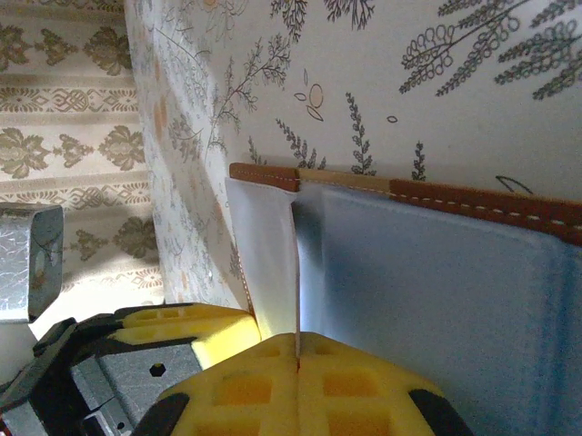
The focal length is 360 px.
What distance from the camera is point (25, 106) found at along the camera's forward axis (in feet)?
1.582

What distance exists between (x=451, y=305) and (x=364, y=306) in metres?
0.028

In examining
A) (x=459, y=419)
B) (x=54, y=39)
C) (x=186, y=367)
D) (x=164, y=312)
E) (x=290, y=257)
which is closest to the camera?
(x=459, y=419)

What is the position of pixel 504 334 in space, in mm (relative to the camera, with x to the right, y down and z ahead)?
(37, 21, 62)

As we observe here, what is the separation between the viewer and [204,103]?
211 mm

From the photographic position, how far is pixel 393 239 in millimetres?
82

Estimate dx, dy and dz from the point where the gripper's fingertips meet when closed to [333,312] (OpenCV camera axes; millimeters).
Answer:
(11, -7, 16)

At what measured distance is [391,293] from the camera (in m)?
0.085

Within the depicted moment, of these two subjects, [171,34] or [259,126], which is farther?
[171,34]

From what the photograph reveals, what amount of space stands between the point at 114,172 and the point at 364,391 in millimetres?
562

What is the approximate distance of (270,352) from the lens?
0.081 m

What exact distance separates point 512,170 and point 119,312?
0.604 feet

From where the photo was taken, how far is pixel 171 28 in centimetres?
25.6

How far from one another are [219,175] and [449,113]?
6.07 inches

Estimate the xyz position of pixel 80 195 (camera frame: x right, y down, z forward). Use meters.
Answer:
(-0.318, -0.033, 0.524)

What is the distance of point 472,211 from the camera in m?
0.065

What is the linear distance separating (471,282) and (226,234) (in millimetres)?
161

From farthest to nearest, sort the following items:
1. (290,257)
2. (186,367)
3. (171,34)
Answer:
(171,34)
(186,367)
(290,257)

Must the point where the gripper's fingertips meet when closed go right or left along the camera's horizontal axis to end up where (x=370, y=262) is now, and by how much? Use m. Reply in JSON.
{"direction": "right", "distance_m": 0.018}

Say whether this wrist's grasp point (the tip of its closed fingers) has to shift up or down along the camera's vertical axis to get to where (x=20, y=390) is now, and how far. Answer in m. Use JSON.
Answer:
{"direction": "down", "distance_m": 0.023}

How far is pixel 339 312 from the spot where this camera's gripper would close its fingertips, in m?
0.019

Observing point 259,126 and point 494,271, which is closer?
point 494,271

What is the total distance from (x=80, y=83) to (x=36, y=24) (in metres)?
0.086

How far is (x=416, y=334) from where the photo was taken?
0.081 metres

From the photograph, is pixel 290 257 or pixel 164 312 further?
pixel 164 312

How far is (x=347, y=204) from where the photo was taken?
9.4cm

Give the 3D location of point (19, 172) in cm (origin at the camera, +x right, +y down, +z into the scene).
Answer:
(-38.0, -6.3, 48.7)
